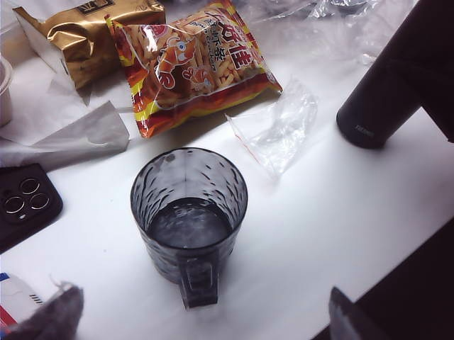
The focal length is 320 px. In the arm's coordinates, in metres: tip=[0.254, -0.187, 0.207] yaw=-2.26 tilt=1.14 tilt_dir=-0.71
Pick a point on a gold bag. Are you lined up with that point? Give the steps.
Gold bag: pixel (85, 32)
Where the gripper would land if it went straight down: below the image
Offset right in the image: about -0.145 m
Offset up in the image: about 0.287 m
Image right, in the arm's axes = (cos(yaw), sin(yaw)) = (cos(-2.26), sin(-2.26)) = (-0.636, -0.772)
Image up, in the arm's axes = (-sin(yaw), cos(yaw)) = (0.772, -0.636)
Move = offset right * image right + offset up * image up = -0.145 * (-0.636, -0.772) + 0.287 * (0.772, -0.636) = (0.314, -0.071) m
Target = tip + move = (0.254, -0.187) + (0.314, -0.071) = (0.568, -0.258) m
Length of the move = sqrt(0.314^2 + (-0.071)^2) = 0.322 m
Lined up (within 0.02 m)? 0.322 >= 0.02, so no
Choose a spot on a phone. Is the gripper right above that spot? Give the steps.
Phone: pixel (25, 202)
Where the gripper would land if it went straight down: below the image
Offset right in the image: about -0.166 m
Offset up in the image: about 0.116 m
Image right, in the arm's axes = (cos(yaw), sin(yaw)) = (cos(-2.26), sin(-2.26)) = (-0.636, -0.772)
Image up, in the arm's axes = (-sin(yaw), cos(yaw)) = (0.772, -0.636)
Move = offset right * image right + offset up * image up = -0.166 * (-0.636, -0.772) + 0.116 * (0.772, -0.636) = (0.195, 0.054) m
Target = tip + move = (0.254, -0.187) + (0.195, 0.054) = (0.449, -0.133) m
Length of the move = sqrt(0.195^2 + 0.054^2) = 0.202 m
Lined up (within 0.02 m)? 0.202 >= 0.02, so no
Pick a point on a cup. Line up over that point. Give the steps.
Cup: pixel (189, 205)
Where the gripper would land if it went straight down: below the image
Offset right in the image: about -0.023 m
Offset up in the image: about 0.122 m
Image right, in the arm's axes = (cos(yaw), sin(yaw)) = (cos(-2.26), sin(-2.26)) = (-0.636, -0.772)
Image up, in the arm's axes = (-sin(yaw), cos(yaw)) = (0.772, -0.636)
Move = offset right * image right + offset up * image up = -0.023 * (-0.636, -0.772) + 0.122 * (0.772, -0.636) = (0.109, -0.060) m
Target = tip + move = (0.254, -0.187) + (0.109, -0.060) = (0.363, -0.247) m
Length of the move = sqrt(0.109^2 + (-0.060)^2) = 0.124 m
Lined up before the move (within 0.02 m)? 0.124 >= 0.02, so no
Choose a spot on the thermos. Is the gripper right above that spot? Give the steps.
Thermos: pixel (383, 99)
Where the gripper would land if it went straight down: below the image
Offset right in the image: about 0.158 m
Offset up in the image: about 0.220 m
Image right, in the arm's axes = (cos(yaw), sin(yaw)) = (cos(-2.26), sin(-2.26)) = (-0.636, -0.772)
Image up, in the arm's axes = (-sin(yaw), cos(yaw)) = (0.772, -0.636)
Move = offset right * image right + offset up * image up = 0.158 * (-0.636, -0.772) + 0.220 * (0.772, -0.636) = (0.069, -0.262) m
Target = tip + move = (0.254, -0.187) + (0.069, -0.262) = (0.323, -0.449) m
Length of the move = sqrt(0.069^2 + (-0.262)^2) = 0.271 m
Lined up (within 0.02 m)? 0.271 >= 0.02, so no
